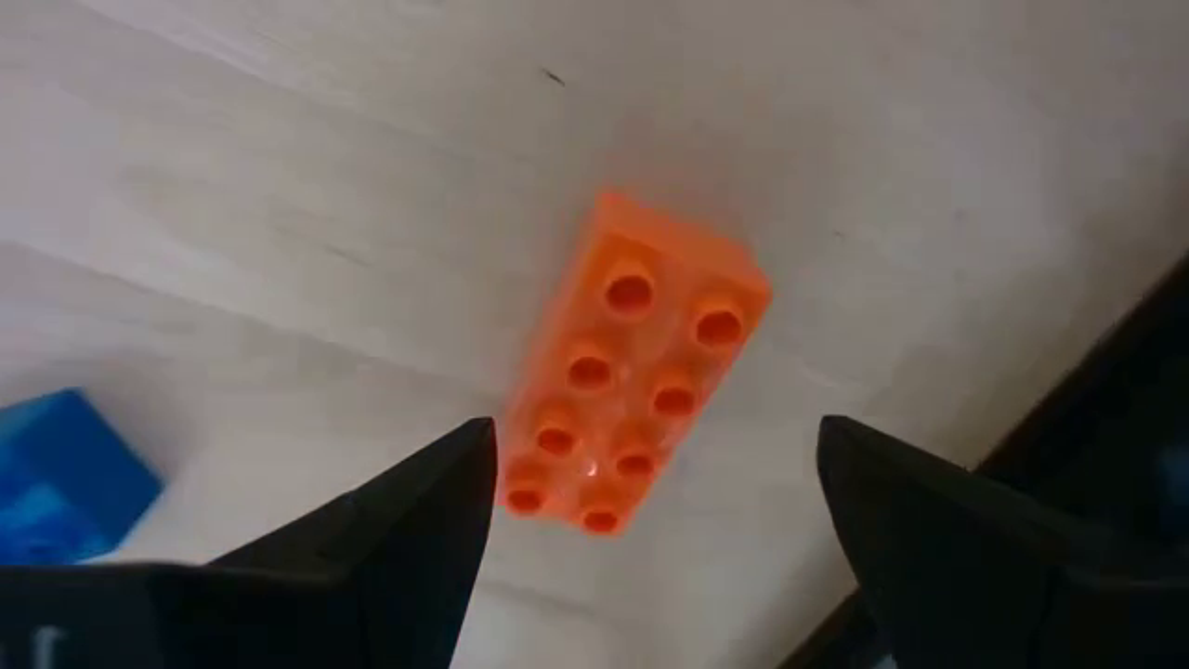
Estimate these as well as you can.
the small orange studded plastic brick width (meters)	0.033
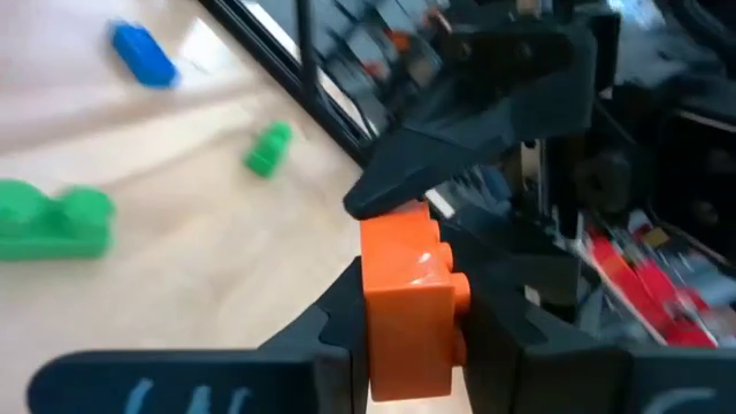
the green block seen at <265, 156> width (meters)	0.033
